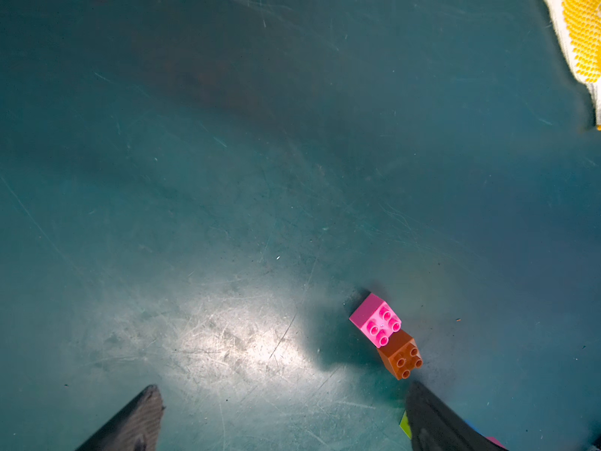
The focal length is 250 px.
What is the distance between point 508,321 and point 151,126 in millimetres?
418

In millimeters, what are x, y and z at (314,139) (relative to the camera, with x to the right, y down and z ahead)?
(10, -59, 189)

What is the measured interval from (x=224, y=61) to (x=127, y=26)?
5.3cm

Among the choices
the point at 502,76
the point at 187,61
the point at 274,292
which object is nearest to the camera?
the point at 187,61

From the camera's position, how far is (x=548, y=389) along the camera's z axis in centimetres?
39.3

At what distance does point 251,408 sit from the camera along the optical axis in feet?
0.720

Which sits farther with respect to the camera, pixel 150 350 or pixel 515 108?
pixel 515 108

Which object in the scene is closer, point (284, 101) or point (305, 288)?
point (284, 101)

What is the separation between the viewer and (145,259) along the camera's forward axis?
165 millimetres

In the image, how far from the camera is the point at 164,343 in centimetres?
18.1

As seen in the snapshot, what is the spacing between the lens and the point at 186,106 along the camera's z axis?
0.156 m

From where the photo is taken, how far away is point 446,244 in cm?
25.7

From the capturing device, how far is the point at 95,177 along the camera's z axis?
0.479ft

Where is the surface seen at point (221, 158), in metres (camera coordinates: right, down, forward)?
(-0.054, -0.042, 0.169)

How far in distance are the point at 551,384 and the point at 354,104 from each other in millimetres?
493

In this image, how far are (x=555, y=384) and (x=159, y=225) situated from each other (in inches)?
22.65

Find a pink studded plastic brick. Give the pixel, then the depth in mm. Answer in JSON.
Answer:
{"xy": [375, 319], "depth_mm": 224}

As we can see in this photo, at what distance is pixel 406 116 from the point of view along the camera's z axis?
0.212m
